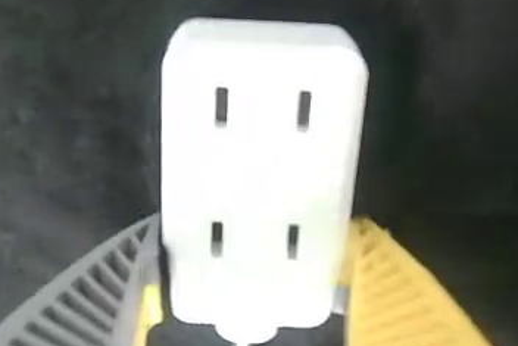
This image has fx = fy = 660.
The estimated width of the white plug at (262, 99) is 1.4 inches.
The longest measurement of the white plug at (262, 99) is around 2.5 inches.
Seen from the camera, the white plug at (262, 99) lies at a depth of 4.6 inches.
